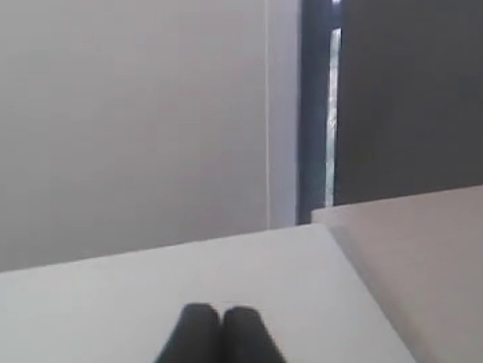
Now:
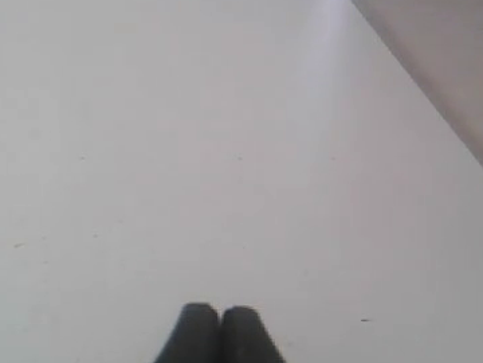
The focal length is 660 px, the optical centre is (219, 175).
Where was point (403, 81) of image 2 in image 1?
[394, 343]
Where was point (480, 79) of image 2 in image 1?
[463, 324]
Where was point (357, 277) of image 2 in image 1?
out of view
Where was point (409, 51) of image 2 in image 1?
[397, 299]
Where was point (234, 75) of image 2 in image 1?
hidden
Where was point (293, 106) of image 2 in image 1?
out of view
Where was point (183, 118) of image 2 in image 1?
out of view
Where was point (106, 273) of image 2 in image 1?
out of view
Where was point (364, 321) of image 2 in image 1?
out of view
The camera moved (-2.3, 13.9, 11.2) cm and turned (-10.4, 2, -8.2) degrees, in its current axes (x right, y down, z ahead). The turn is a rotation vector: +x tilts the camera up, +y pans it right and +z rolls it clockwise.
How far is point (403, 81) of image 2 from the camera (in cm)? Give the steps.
Match in image 1: (394, 343)
Lens distortion: small
With the camera's turn undone = (394, 343) rotated by (10.4, -2, 8.2) degrees = (348, 240)
Disparity in y = 240 - 81 = 159 px
Pixels from centre = 240 - 175 = 65 px
Depth = (focal length * move down - pixels from centre * move ahead) / disparity = (660 * 13.9 - 65 * 11.2) / 159 = (9174 - 728) / 159 = 8446 / 159 = 53.1 cm
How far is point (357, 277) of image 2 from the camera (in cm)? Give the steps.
Match in image 1: out of view, so can't triangulate
Depth: about 35.2 cm
